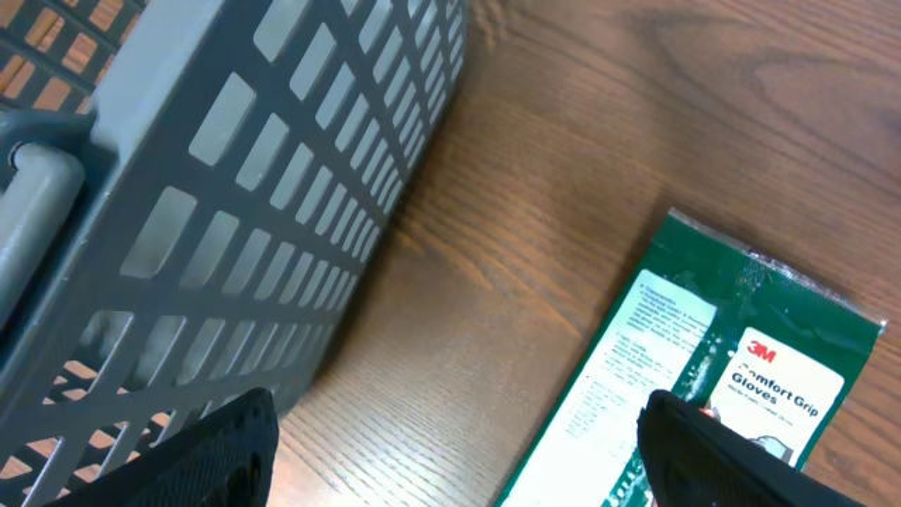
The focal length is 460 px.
Q1. How far would the fingers have to move in a straight line to touch the package seen at <724, 331>? (Unit: mm)
A1. About 251mm.

